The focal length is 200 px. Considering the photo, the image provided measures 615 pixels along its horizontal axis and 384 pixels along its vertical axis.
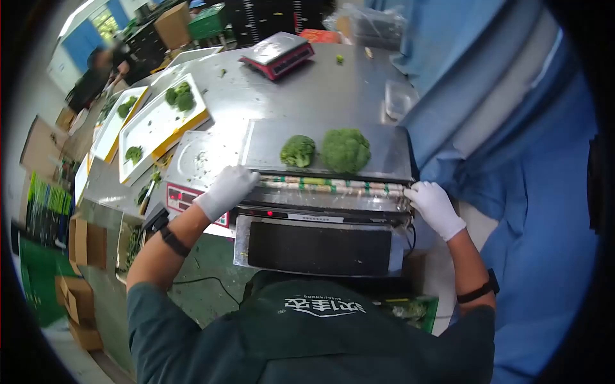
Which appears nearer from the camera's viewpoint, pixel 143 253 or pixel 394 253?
pixel 143 253

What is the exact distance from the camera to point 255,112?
801 mm

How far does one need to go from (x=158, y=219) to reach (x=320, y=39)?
1515mm

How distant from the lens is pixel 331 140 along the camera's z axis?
0.435 m

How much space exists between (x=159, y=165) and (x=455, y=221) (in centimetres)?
111.2

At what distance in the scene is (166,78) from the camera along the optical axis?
40.69 inches

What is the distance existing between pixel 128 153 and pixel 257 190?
785 mm

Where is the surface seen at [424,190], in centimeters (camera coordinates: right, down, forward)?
(27.7, 1.1, 39.4)

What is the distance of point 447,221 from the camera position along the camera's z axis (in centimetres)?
34.5

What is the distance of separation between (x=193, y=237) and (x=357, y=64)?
118.7 centimetres

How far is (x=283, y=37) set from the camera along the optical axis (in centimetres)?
80.2

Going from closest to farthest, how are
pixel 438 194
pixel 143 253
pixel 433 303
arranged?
pixel 143 253, pixel 438 194, pixel 433 303

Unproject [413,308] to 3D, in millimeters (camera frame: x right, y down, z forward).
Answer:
(491, 554, 651)

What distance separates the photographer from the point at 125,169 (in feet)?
2.286

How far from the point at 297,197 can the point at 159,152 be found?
73.0 cm

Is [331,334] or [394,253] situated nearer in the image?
[331,334]

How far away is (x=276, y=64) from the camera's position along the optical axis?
2.601 feet

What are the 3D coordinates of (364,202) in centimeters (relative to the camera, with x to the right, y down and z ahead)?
(15.1, 4.3, 47.2)

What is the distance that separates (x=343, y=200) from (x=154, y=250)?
425 millimetres

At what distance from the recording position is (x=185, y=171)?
598 millimetres

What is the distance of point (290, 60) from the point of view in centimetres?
81.6

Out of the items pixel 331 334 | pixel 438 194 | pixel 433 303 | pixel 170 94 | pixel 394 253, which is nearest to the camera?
pixel 331 334
